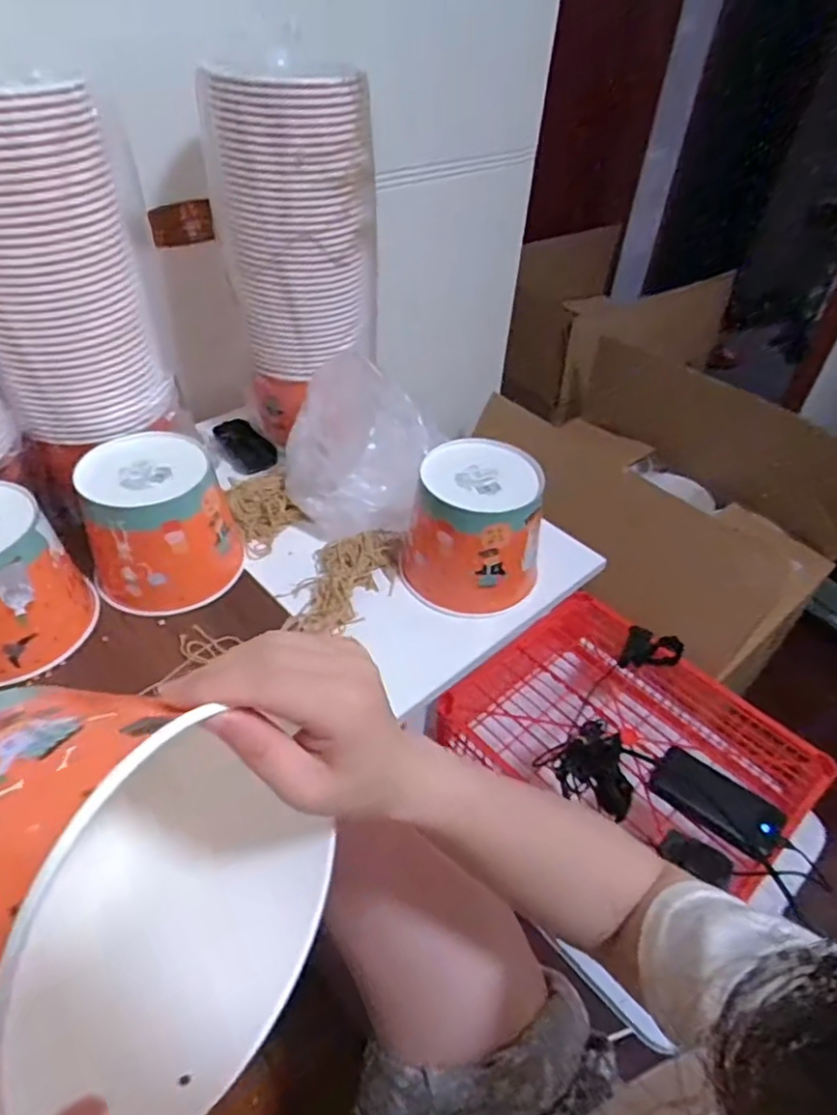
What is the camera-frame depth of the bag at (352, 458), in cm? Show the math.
Edges: (351, 352), (351, 537)
Real size parallel to the image plane ≈ 21.6 cm
Size in pixels = 537 - 352 = 185 px
Focal length ≈ 640 px
Depth = focal length · real size / size in pixels = 640 · 21.6 / 185 = 74.7 cm
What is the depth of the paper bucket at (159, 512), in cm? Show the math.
Edges: (139, 433), (181, 614)
Real size parallel to the image plane ≈ 19.6 cm
Size in pixels = √((181 - 139)² + (614 - 433)²) = 186 px
Depth = focal length · real size / size in pixels = 640 · 19.6 / 186 = 67.4 cm
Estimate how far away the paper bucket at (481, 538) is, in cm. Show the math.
Edges: (471, 438), (471, 616)
Real size parallel to the image plane ≈ 19.3 cm
Size in pixels = 616 - 438 = 178 px
Depth = focal length · real size / size in pixels = 640 · 19.3 / 178 = 69.4 cm
